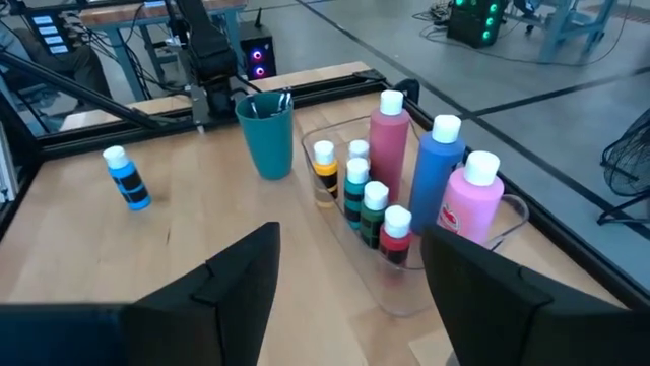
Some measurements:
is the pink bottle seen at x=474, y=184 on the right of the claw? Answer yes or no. Yes.
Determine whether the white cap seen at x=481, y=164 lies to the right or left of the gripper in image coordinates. Right.
